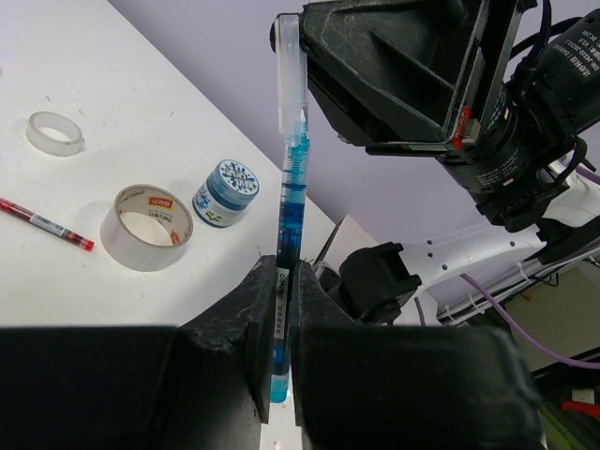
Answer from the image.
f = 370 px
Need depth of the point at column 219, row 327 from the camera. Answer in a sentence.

The distance from the camera to the point at column 219, row 327 is 0.080 metres.

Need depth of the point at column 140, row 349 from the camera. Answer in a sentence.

The distance from the camera to the point at column 140, row 349 is 0.033 metres.

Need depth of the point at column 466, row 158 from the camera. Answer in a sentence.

The distance from the camera to the point at column 466, row 158 is 0.227 metres.

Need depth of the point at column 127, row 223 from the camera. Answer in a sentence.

The distance from the camera to the point at column 127, row 223 is 0.412 metres.

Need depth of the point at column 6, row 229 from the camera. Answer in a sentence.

The distance from the camera to the point at column 6, row 229 is 0.326 metres.

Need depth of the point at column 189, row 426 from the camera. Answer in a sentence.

The distance from the camera to the point at column 189, row 426 is 0.043 metres.

